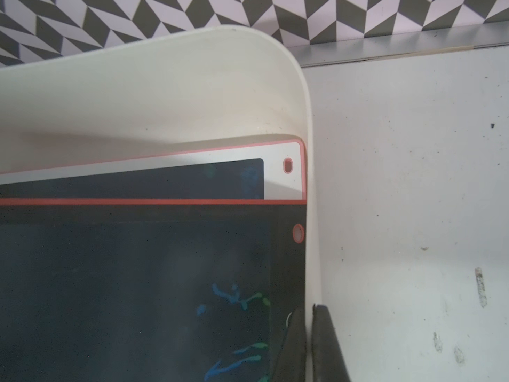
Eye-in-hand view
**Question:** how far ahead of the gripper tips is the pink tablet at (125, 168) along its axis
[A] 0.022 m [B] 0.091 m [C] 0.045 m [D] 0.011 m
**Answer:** B

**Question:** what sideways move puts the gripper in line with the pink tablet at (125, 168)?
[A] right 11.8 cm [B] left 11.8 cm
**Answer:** B

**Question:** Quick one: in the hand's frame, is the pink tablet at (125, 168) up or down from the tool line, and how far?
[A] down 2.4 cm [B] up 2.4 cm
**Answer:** B

